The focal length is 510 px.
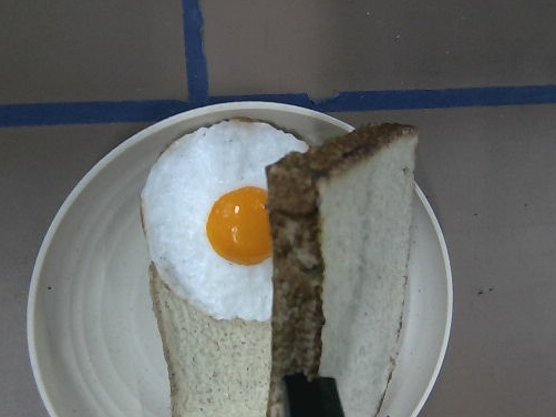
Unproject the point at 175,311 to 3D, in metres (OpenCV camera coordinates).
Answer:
(-0.047, 0.047, 0.236)

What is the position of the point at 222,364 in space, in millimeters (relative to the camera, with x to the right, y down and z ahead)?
(-27, 75, 244)

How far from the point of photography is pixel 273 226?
14.6 cm

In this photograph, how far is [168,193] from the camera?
0.734 ft

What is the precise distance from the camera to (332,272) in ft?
0.50

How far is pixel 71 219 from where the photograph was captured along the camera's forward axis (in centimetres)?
21.7

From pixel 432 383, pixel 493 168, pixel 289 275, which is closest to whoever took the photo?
pixel 289 275

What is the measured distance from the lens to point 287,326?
0.15m

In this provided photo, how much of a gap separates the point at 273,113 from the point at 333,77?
49mm

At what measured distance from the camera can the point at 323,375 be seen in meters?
0.16

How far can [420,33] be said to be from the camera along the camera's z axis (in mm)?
268

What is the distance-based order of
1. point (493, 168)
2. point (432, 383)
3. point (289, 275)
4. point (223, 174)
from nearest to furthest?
point (289, 275), point (223, 174), point (432, 383), point (493, 168)

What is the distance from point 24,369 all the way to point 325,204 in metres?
0.19

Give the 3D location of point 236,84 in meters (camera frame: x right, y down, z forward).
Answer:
(-0.020, -0.060, 0.251)

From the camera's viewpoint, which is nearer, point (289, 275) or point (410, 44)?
point (289, 275)

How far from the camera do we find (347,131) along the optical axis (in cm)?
23.3

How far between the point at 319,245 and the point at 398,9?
0.561 ft

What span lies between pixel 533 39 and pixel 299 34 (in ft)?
0.43

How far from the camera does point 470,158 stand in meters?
0.28

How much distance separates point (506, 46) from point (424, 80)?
51mm

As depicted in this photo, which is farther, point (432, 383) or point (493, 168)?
point (493, 168)

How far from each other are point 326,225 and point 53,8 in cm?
17.0

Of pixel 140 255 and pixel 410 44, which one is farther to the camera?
pixel 410 44
